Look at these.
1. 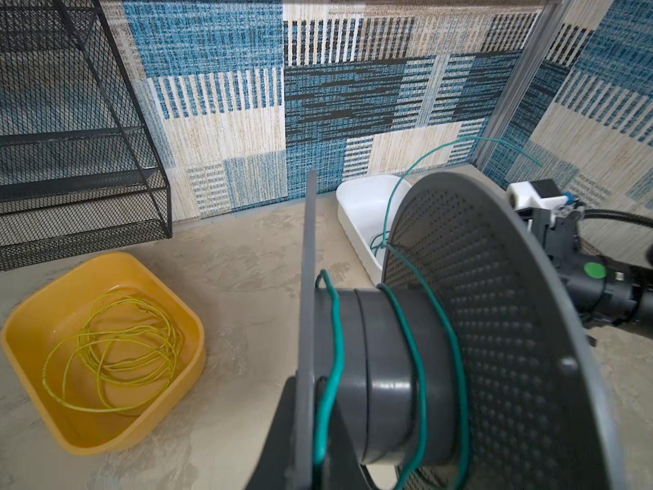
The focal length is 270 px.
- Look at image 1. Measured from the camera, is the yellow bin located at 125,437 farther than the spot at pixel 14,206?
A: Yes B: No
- B
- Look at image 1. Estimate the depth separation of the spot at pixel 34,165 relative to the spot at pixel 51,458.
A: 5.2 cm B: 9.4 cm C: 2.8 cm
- B
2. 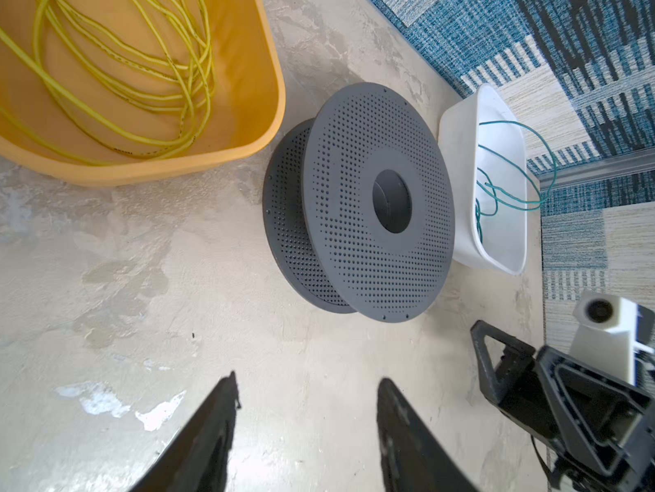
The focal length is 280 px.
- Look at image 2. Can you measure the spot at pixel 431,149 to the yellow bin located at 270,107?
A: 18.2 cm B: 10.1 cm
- A
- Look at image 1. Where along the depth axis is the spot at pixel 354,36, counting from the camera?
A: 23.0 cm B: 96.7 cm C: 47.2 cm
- C
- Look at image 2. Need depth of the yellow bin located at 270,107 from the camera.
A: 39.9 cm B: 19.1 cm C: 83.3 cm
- B
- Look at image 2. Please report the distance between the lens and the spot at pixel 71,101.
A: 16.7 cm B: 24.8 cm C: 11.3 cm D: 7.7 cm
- C
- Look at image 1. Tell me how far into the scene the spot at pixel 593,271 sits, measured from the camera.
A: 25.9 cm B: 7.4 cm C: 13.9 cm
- A
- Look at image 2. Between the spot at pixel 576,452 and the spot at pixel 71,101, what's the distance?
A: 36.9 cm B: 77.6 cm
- A
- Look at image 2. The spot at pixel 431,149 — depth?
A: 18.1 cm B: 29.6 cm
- B
